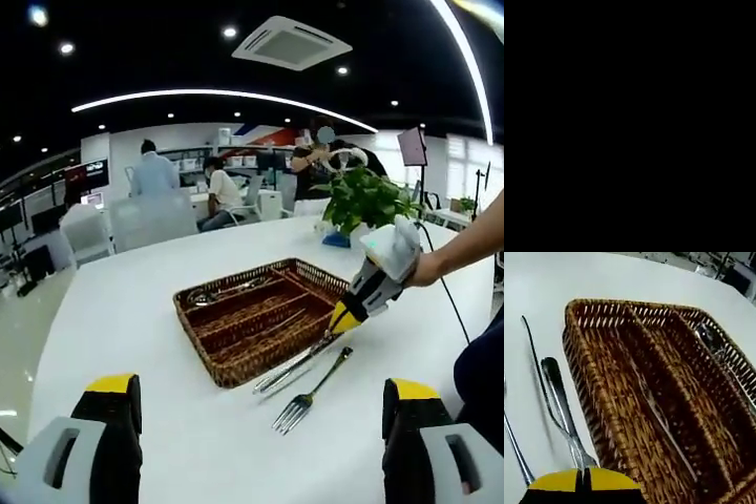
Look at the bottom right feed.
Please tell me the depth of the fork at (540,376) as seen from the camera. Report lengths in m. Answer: 0.183 metres
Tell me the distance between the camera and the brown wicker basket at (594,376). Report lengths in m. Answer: 0.165 metres
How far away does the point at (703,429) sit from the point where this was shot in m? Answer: 0.178 metres
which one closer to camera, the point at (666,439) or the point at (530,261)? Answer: The point at (666,439)
